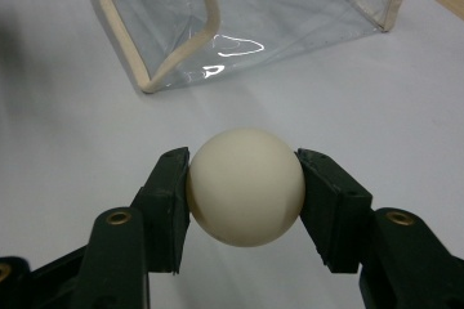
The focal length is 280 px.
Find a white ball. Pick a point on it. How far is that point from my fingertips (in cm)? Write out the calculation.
Where the fingertips would meet: pixel (242, 170), depth ~ 11.2 cm
White ball: pixel (245, 186), depth ~ 6.9 cm
Forward = object depth - fingertip depth = 6.9 - 11.2 = -4.3 cm
Right of the fingertips ~ -0.3 cm
Down from the fingertips ~ 0.1 cm
Straight-line distance = sqrt(forward**2 + right**2 + down**2) = sqrt((-4.3)**2 + (-0.3)**2 + 0.1**2) = 4.3 cm
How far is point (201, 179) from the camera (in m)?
0.074
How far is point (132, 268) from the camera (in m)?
0.047
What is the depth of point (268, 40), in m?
0.249
